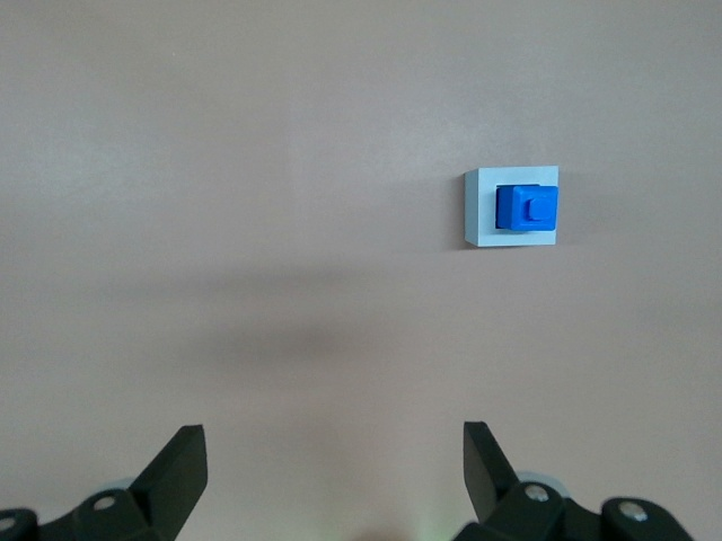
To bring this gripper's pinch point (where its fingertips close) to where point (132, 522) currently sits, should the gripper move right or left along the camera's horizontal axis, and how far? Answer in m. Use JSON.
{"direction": "left", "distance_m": 0.044}

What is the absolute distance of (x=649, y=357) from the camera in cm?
60.5

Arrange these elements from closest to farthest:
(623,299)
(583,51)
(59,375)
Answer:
(583,51)
(623,299)
(59,375)

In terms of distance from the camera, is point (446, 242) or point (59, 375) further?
point (59, 375)

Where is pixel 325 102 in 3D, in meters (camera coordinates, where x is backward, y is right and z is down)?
(-0.563, -0.053, -0.220)

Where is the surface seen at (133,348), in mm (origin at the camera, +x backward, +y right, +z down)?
(-625, -336, 113)

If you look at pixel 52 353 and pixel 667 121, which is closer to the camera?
pixel 667 121

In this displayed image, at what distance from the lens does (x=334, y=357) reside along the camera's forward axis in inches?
24.35

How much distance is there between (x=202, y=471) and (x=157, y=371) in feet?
1.841

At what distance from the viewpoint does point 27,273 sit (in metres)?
0.611

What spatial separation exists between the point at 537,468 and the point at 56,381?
722mm

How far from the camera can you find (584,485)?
63.9 centimetres

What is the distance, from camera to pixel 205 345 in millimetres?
621

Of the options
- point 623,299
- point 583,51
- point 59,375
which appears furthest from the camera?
point 59,375

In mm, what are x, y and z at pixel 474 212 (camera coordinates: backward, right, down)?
(-524, 130, -71)

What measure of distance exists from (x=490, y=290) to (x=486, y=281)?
14 mm

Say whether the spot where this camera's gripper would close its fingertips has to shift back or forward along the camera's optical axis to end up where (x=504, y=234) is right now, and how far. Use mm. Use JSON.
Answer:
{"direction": "forward", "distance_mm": 351}

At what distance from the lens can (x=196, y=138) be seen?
57.5cm

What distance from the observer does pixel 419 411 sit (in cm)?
62.8

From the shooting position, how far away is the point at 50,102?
0.572 meters

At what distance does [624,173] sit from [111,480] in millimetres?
864

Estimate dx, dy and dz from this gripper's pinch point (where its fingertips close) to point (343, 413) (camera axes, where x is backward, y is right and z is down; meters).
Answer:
(-0.477, -0.023, 0.153)

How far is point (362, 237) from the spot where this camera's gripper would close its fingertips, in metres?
0.446

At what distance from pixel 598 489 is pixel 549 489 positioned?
67.7 centimetres

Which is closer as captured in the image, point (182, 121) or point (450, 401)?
point (182, 121)

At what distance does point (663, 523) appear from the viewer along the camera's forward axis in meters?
0.087

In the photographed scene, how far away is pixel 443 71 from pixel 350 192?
195mm
